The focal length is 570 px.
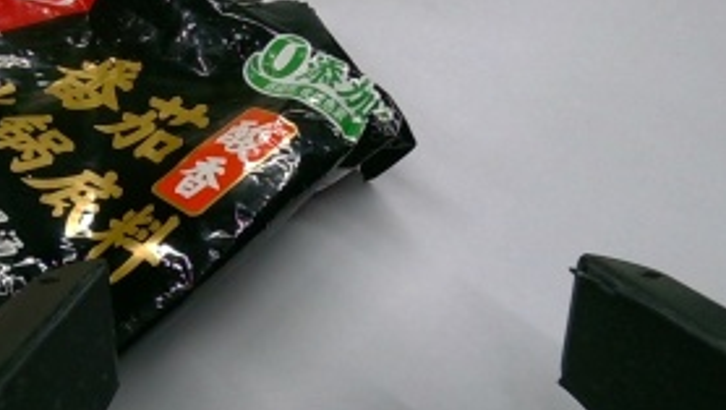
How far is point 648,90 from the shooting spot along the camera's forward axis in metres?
0.221

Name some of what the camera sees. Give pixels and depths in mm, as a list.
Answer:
- packet (63, 129): 130 mm

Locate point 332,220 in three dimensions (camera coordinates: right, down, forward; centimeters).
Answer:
(-0.9, 0.4, 15.5)

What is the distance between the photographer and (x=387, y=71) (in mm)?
204

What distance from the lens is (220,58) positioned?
149 millimetres

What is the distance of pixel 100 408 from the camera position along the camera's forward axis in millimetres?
77

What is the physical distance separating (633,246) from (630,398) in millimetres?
96

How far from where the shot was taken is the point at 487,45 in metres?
0.224

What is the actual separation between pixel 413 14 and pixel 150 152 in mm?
137

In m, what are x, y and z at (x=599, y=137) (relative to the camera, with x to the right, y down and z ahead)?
(0.076, -0.022, 0.198)

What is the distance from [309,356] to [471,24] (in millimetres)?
157

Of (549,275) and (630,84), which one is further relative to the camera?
(630,84)

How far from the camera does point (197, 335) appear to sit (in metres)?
0.126

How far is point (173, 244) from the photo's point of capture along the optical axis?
0.112m

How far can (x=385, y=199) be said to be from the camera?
0.536ft

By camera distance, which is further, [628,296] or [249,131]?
[249,131]

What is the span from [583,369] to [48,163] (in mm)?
114
